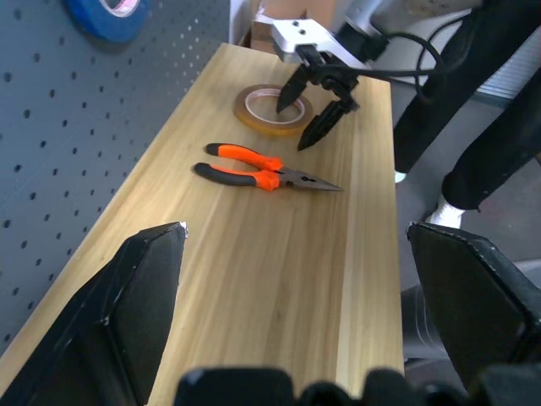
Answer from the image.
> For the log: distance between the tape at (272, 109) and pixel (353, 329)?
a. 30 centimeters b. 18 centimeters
a. 30 centimeters
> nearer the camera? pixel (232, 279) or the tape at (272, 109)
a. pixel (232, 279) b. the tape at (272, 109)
a. pixel (232, 279)
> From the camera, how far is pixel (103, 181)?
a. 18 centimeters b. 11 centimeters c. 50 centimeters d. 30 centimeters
d. 30 centimeters
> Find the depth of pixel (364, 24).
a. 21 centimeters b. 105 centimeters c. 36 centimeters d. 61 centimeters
c. 36 centimeters
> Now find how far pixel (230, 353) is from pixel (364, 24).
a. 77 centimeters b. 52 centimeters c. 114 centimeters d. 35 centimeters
d. 35 centimeters
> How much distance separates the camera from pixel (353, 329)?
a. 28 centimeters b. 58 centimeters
a. 28 centimeters
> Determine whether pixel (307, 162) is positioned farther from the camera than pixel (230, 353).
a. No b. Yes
b. Yes
